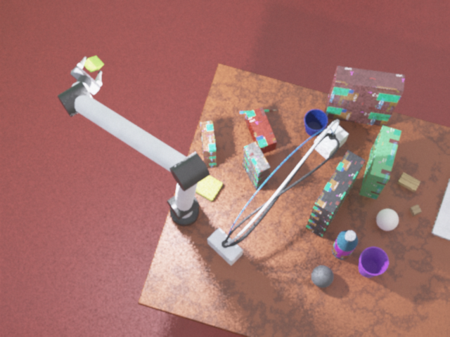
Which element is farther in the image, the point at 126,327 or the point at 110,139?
the point at 110,139

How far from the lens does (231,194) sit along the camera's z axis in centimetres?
263.3

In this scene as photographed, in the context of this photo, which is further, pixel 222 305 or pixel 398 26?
pixel 398 26

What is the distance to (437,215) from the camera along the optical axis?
2.604 meters

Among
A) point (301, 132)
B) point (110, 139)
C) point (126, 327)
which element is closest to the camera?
point (301, 132)

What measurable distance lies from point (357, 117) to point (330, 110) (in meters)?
0.094

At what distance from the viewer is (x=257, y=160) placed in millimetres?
2479

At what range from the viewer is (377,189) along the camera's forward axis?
2.544 m

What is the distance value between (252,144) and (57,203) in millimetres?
1239

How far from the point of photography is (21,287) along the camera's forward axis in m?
3.336

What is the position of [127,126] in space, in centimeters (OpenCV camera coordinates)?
(-24.7, -10.6, 213.8)

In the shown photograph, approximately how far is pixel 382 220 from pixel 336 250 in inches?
6.77

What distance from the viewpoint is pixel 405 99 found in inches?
141.67

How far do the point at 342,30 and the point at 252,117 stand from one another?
1232 millimetres

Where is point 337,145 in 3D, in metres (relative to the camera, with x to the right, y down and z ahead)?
(0.337, -0.069, 2.533)

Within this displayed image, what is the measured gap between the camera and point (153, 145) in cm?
208.8

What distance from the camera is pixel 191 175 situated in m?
2.022

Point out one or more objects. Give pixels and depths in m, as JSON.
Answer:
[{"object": "ball", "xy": [322, 276], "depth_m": 2.486}]
